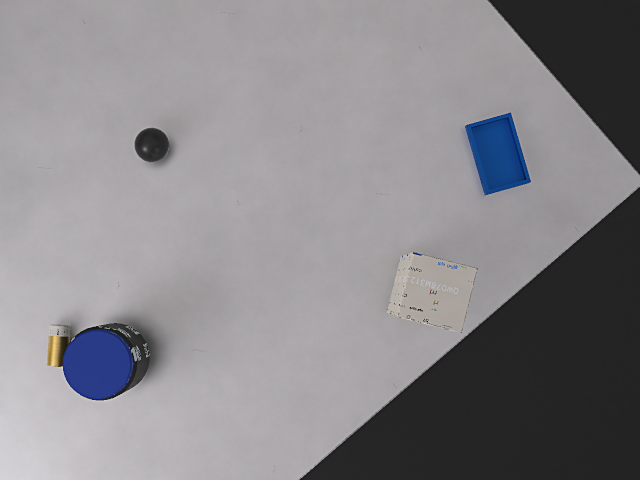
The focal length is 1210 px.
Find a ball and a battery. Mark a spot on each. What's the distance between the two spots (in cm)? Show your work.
Ball: pixel (151, 145), depth ≈ 147.7 cm
Battery: pixel (57, 344), depth ≈ 148.4 cm
Difference in the image plane ≈ 26.9 cm
Depth difference = 148.4 - 147.7 = 0.7 cm
Straight-line distance = √(difference in the image plane² + depth difference²) = √(26.9² + 0.7²) = 26.9 cm
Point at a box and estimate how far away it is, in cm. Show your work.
Position in the image: (432, 291)
Edge pixels: (423, 323), (439, 259)
Size in the image = √((439 - 423)² + (323 - 259)²) = 66 px
Real size ≈ 7.1 cm
Depth = focal length · real size / size in the image = 1210 · 7.1 / 66 = 130.2 cm
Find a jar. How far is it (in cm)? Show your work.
Position in the image: (105, 361)
Edge pixels: (89, 328), (122, 392)
Size in the image = √((122 - 89)² + (392 - 328)²) = 72 px
Real size ≈ 8.2 cm
Depth = focal length · real size / size in the image = 1210 · 8.2 / 72 = 137.8 cm
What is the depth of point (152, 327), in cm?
151.1
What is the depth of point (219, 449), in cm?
150.6
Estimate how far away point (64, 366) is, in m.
1.378
